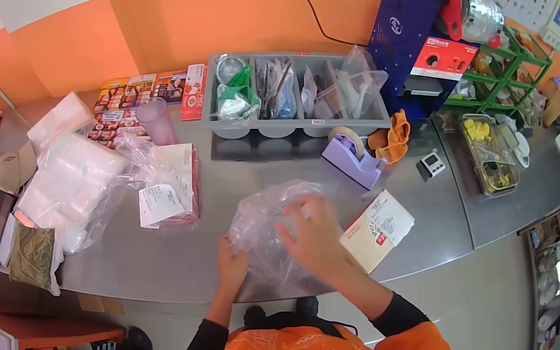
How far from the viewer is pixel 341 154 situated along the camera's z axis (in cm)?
66.8

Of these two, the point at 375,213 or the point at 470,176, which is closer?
the point at 375,213

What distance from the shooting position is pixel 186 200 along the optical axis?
575mm

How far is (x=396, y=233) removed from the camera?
0.568 meters

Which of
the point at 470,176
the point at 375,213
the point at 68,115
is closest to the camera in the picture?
the point at 375,213

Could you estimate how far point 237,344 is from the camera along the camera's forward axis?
36.5 cm

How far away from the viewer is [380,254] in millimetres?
551

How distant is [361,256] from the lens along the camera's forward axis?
547mm

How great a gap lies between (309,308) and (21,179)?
1356mm

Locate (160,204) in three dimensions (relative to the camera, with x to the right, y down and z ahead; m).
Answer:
(-0.258, 0.068, 0.545)

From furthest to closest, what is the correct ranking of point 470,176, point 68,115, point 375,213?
point 470,176, point 68,115, point 375,213

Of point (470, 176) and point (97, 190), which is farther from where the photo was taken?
point (470, 176)

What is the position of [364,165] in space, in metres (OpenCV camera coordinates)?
(0.215, -0.022, 0.662)

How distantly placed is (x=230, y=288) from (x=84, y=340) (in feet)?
3.330

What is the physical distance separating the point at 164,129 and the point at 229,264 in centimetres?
38.6

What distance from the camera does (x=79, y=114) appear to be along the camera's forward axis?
66.8cm

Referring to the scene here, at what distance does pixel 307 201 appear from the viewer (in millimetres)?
399

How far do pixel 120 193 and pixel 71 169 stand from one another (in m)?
0.186

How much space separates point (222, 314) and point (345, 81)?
0.702 meters

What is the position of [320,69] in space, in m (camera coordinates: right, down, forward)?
(0.136, -0.328, 0.801)

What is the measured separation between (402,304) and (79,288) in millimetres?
798

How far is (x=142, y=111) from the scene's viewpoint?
58.3 centimetres
